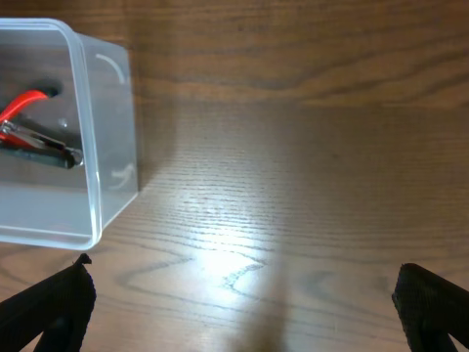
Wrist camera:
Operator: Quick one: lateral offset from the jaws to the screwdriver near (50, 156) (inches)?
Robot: left 8.3
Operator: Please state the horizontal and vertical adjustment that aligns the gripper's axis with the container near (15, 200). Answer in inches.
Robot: left 10.1 / down 4.1
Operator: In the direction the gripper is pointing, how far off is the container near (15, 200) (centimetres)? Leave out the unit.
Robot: 23.7
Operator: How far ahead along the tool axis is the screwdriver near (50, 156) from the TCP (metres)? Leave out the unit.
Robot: 0.249
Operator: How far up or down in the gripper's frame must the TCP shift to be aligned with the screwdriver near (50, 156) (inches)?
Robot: down 2.2
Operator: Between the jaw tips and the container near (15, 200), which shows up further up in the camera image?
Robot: the container near (15, 200)
